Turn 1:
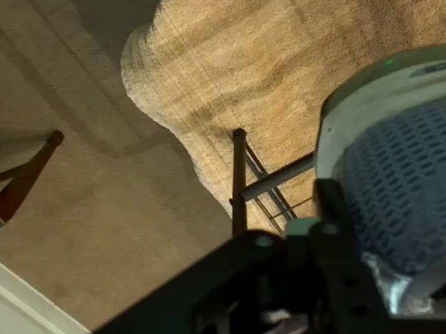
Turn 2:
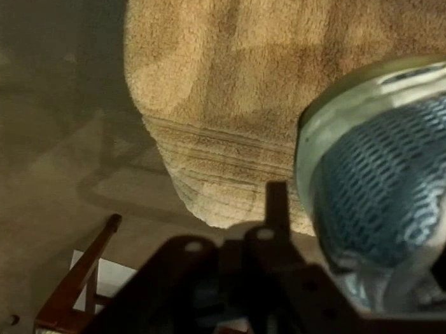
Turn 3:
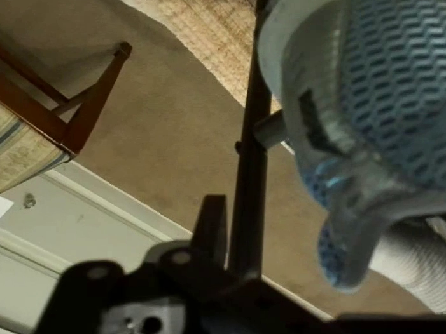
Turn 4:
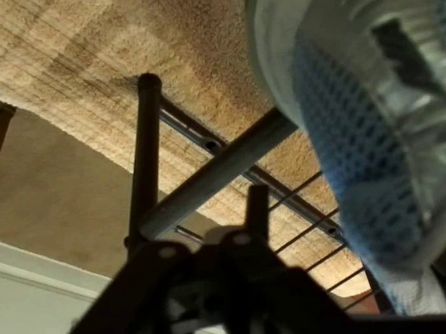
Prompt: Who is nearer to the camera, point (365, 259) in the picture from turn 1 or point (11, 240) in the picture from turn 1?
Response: point (365, 259) in the picture from turn 1

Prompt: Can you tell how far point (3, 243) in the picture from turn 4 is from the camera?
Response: 5.3 feet

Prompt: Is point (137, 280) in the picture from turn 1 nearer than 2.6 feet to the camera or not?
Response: no

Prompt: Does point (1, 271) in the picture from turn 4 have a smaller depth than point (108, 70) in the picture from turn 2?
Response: no

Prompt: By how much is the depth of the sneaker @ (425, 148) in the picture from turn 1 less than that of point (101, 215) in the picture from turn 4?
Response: 4.7 feet

